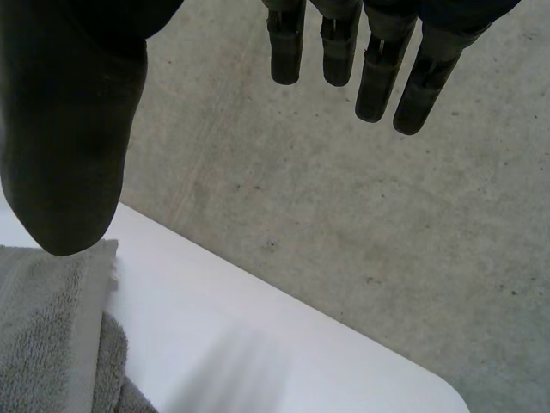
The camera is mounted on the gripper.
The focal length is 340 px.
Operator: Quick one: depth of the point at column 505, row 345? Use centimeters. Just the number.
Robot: 61.2
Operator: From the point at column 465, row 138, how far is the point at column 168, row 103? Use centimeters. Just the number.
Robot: 56.3
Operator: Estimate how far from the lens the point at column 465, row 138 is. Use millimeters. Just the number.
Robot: 581
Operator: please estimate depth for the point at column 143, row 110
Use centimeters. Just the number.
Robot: 70.4
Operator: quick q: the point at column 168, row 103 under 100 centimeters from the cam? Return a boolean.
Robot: True
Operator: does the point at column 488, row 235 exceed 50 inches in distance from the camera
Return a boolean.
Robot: False
